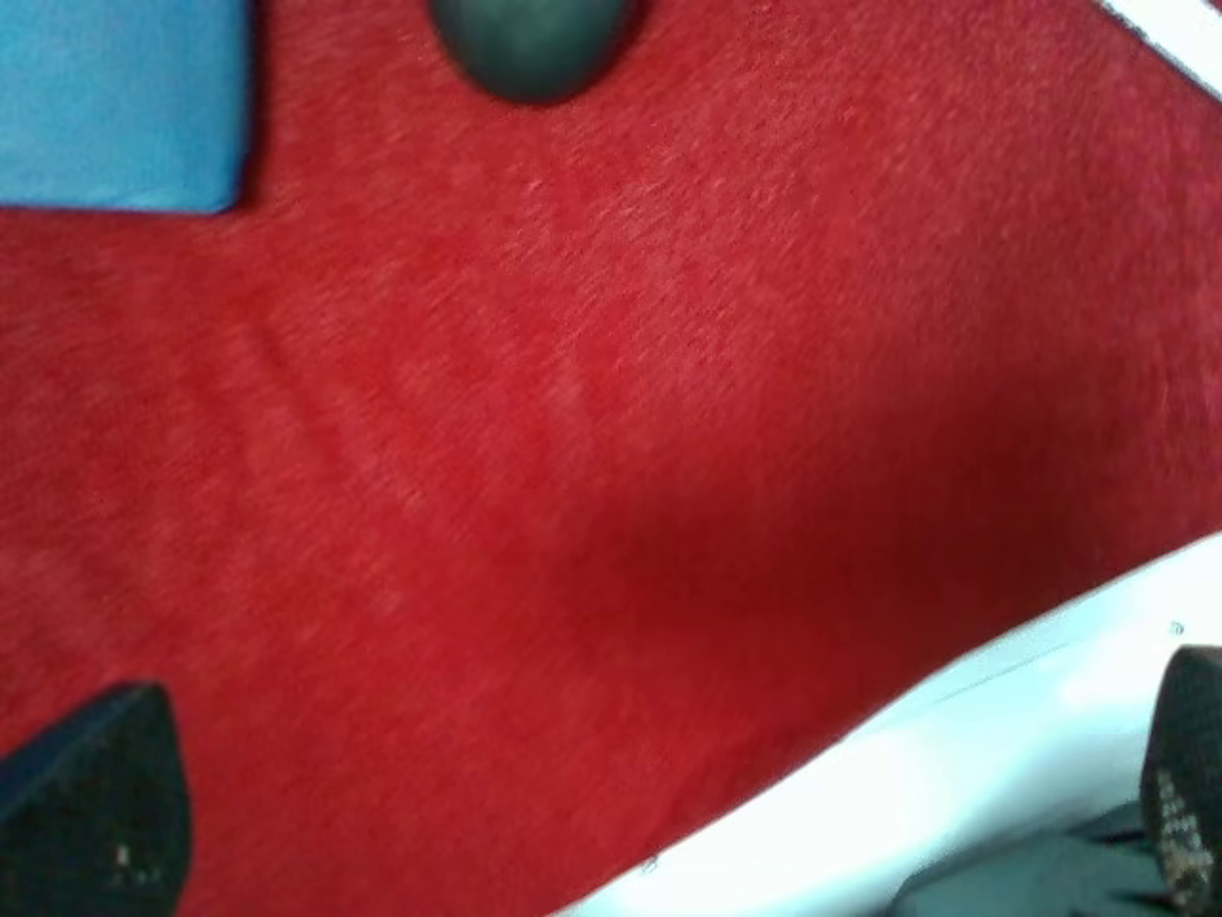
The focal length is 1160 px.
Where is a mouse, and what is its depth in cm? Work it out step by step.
Location: (531, 52)
Edge pixels: (449, 52), (615, 52)
Apparent size = 615 - 449 = 166 px
Physical size: about 4.0 cm
Depth = focal length * physical size / apparent size = 1160 * 4.0 / 166 = 28.0 cm
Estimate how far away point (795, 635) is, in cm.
33.1
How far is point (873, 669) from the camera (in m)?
0.339
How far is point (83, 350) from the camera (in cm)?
27.4
